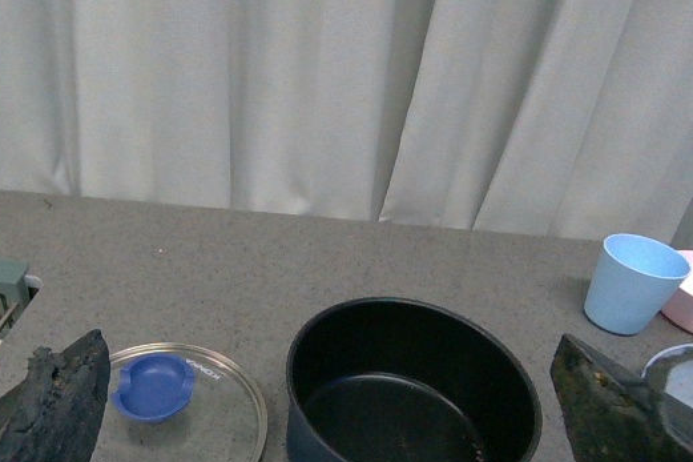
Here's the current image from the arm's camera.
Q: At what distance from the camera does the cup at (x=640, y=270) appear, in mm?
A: about 498mm
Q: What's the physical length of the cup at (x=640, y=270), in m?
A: about 0.103m
